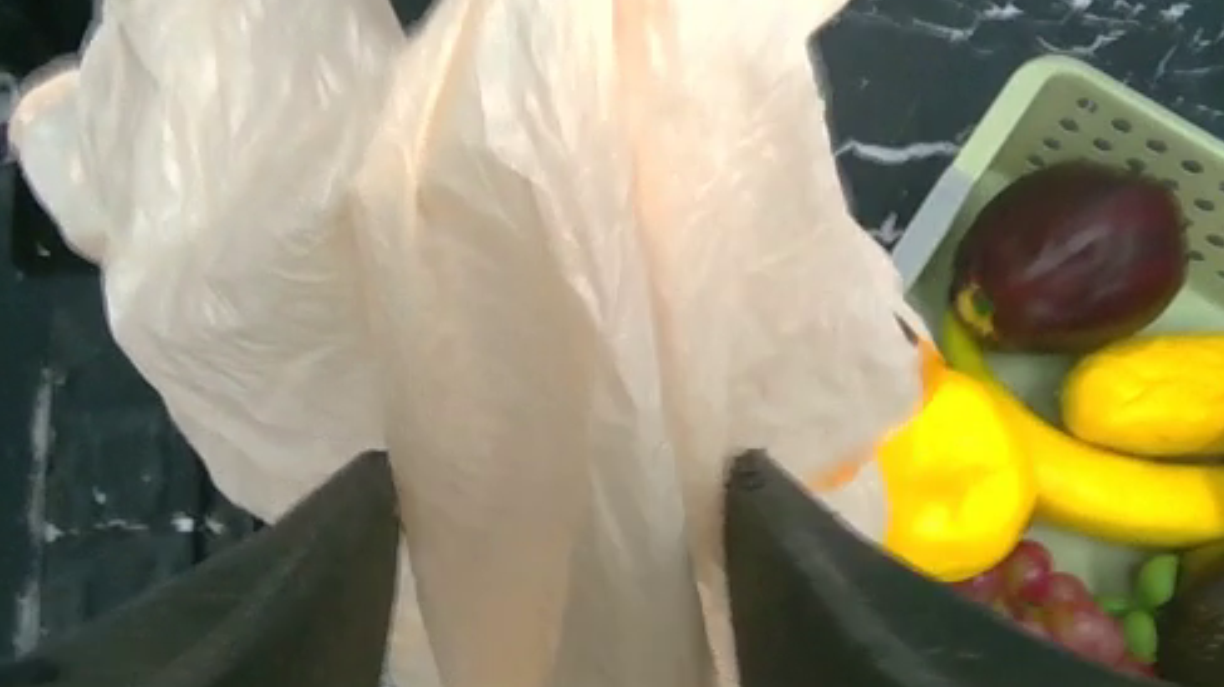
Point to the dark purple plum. <1069, 251>
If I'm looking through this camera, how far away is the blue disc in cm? not in view
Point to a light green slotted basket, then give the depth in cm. <1114, 124>, 41.3 centimeters
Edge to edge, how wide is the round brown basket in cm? round brown basket not found
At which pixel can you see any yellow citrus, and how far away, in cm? <949, 475>, 34.9 centimeters
